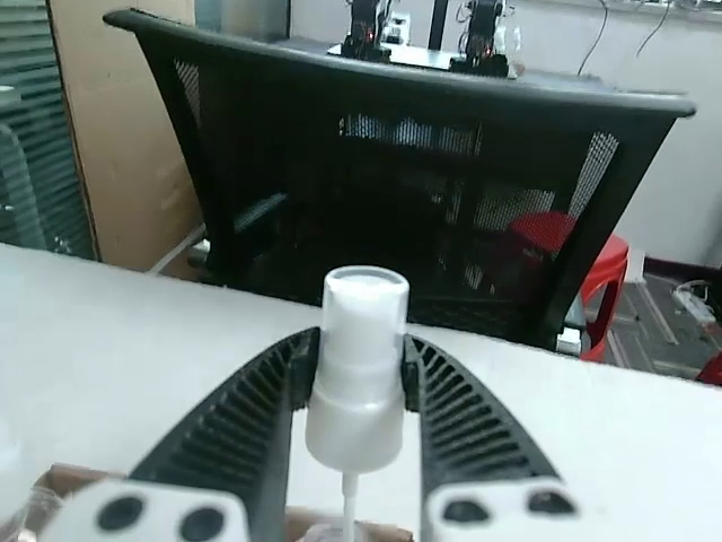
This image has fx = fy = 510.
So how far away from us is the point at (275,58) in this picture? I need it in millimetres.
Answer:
Around 369 millimetres.
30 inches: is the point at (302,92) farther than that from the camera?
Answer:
Nope.
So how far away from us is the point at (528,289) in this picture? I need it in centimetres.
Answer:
Around 55 centimetres.
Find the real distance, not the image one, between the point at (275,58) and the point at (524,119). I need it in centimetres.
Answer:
Around 18 centimetres.
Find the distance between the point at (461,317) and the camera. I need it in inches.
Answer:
Around 23 inches.
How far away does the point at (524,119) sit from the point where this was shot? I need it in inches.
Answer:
Around 14 inches.
